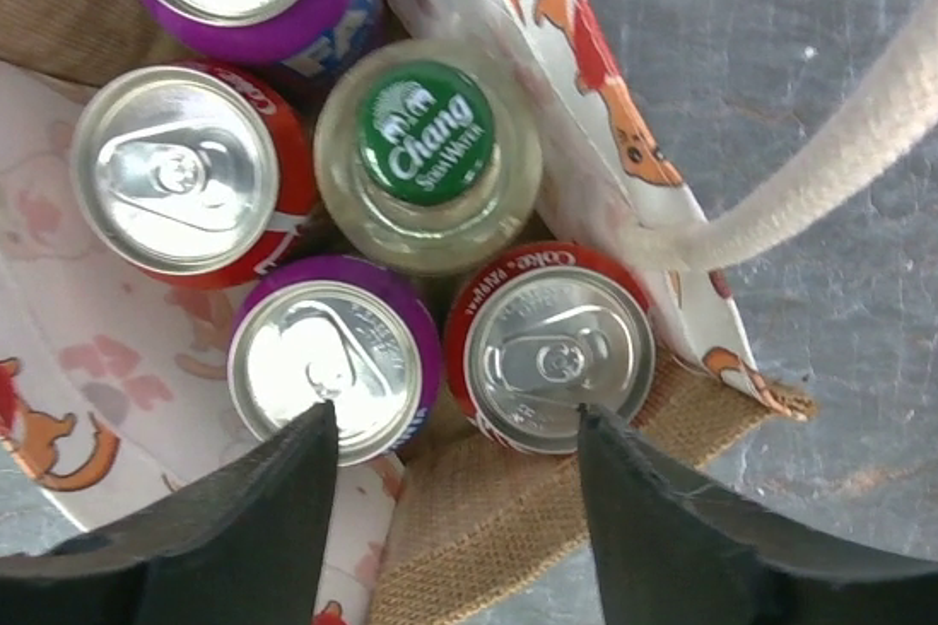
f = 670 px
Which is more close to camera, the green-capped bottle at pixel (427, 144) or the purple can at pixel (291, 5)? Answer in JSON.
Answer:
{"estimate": "green-capped bottle"}
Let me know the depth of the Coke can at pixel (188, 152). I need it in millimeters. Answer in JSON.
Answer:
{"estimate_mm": 171}
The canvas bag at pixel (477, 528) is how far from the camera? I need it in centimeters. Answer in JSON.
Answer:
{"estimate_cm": 18.3}
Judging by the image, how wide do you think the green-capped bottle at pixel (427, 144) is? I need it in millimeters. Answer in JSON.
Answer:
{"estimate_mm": 58}
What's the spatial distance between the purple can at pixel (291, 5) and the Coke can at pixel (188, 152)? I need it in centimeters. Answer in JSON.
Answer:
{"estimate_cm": 4.6}
